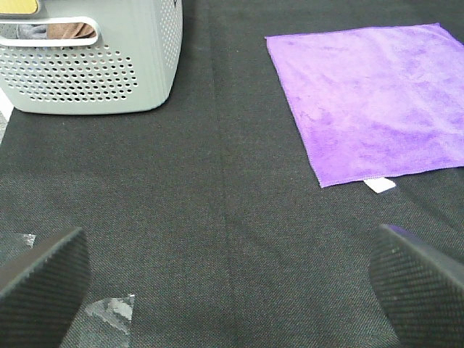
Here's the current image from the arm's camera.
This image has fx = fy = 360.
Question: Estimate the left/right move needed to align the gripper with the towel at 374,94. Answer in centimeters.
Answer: The lateral move that lines the hand up with the towel at 374,94 is 18.0 centimeters to the right.

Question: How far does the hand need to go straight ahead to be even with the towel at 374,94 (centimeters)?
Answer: The approach depth from the fingertips to the towel at 374,94 is about 33.3 centimeters.

